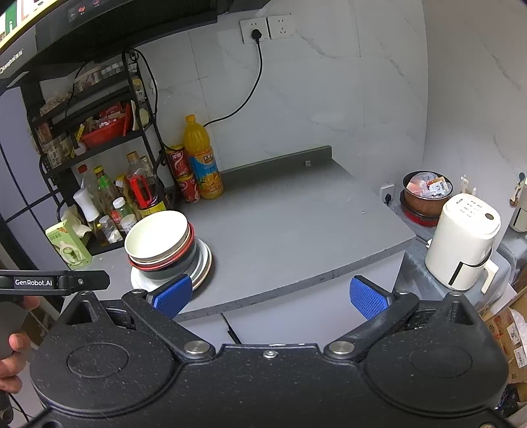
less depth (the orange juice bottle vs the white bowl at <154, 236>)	white bowl
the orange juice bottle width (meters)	0.076
